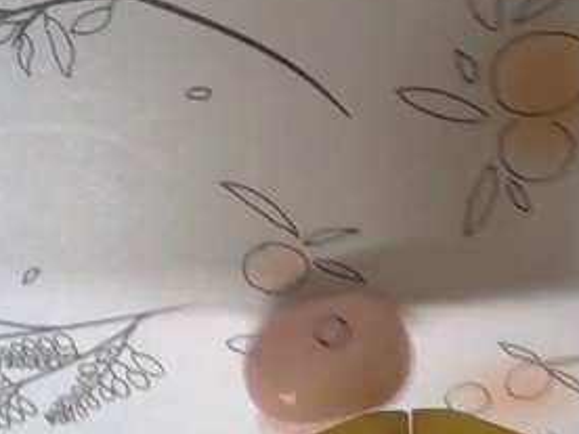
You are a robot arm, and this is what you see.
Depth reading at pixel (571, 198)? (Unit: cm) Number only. 10.3
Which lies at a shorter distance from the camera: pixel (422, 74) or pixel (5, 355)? pixel (422, 74)
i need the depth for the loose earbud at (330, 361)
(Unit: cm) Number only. 11.3
